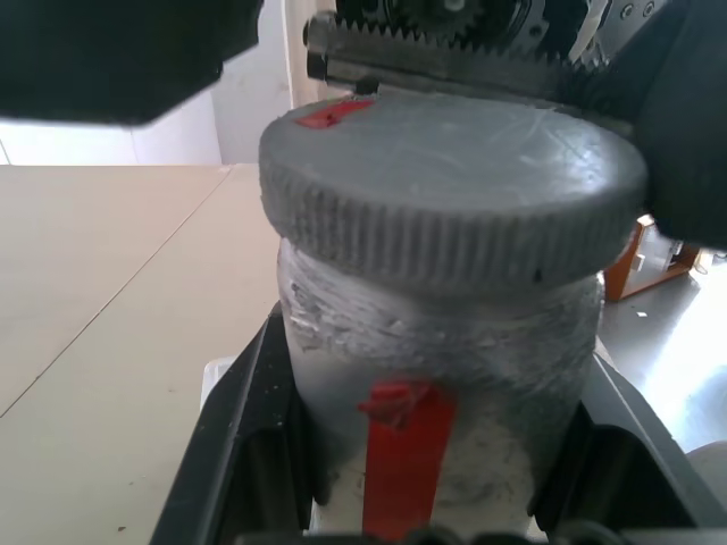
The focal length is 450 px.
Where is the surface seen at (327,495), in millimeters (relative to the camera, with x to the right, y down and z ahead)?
(-6, 34, 68)

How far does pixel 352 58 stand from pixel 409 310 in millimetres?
52

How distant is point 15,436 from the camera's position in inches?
10.00

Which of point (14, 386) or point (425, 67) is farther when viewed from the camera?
point (14, 386)

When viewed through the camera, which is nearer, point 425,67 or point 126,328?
point 425,67

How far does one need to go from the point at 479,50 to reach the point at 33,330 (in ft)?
1.280

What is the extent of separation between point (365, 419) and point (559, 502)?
3.3 cm

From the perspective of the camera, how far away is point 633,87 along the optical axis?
0.061 m

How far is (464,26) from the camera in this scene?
77mm

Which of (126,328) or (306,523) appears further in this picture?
(126,328)

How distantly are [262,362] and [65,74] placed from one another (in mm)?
49

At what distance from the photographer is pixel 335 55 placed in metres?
0.083

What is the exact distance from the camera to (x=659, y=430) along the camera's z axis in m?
0.060

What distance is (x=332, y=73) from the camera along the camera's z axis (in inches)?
3.32

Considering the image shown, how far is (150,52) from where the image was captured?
0.234ft

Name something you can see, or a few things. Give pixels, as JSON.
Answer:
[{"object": "frosted cylindrical jar", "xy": [437, 375]}]

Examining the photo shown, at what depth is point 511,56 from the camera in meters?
0.074

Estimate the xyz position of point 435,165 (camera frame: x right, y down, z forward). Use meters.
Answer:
(0.009, -0.015, 0.060)
